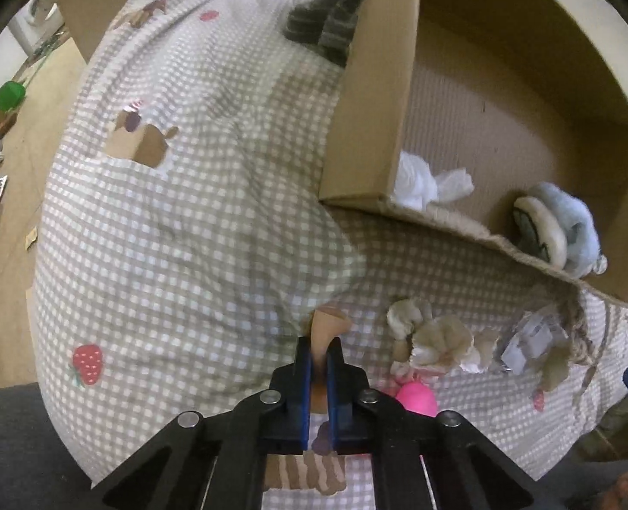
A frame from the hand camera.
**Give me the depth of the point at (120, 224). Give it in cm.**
11.8 cm

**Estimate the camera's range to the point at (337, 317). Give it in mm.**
117 mm

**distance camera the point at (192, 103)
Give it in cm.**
14.0 cm

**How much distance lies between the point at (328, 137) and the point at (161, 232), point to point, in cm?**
10.7 cm

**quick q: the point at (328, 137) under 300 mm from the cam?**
yes

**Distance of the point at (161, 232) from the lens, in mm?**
122 mm

